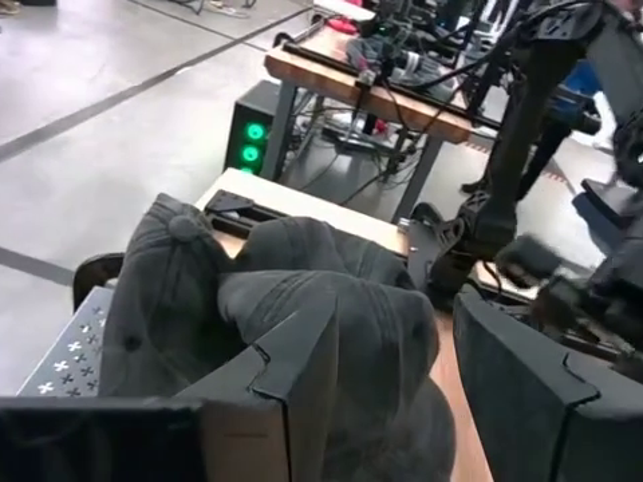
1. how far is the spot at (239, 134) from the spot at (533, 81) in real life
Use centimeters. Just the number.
182.7
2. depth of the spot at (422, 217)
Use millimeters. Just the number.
785
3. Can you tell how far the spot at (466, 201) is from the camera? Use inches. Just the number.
23.4
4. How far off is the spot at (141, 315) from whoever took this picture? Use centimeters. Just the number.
24.9
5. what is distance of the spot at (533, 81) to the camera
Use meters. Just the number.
0.502
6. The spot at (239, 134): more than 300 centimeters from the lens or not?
No.
